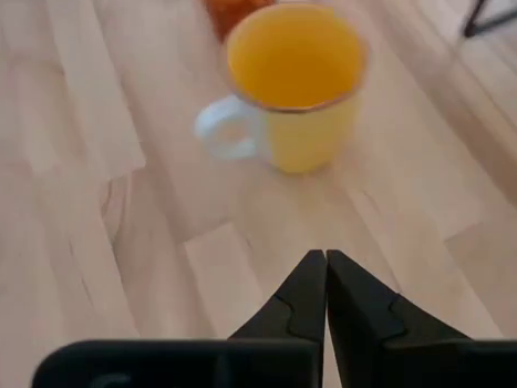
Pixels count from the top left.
Along the gripper's pointing direction, would the mug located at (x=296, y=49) lie beyond a 30 cm advance? Return a boolean. Answer: false
From the jaws, how far left or right is the mug, in centimeters? Roughly is fine. Answer: left by 1
how much further forward from fingertips to the handle
Measure in centimeters. Roughly is fine. Digits only. Answer: 13
Where's the handle relative to the claw, left or right? Answer: left
In the gripper frame, how far must I translate up or down so I'm aligned with the mug, in centimeters? Roughly is fine. Answer: up by 7
In the camera on the hand, the handle is how much up or down from the gripper center line, in centimeters? Roughly is fine. Answer: up by 3
